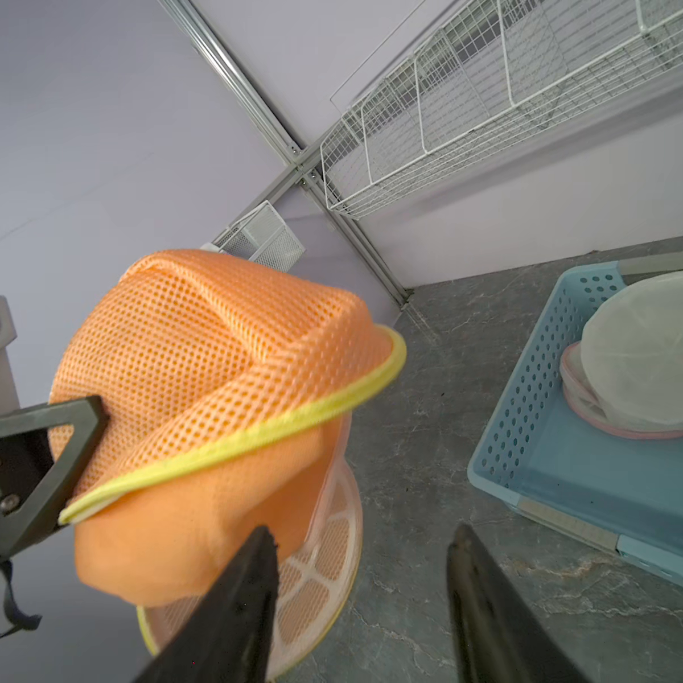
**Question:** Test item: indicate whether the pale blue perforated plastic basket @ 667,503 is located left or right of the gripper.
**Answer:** right

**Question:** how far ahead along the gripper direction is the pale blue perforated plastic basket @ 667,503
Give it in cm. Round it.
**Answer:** 18 cm

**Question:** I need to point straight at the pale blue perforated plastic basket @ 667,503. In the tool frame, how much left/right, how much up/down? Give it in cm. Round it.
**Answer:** 27 cm right and 19 cm down

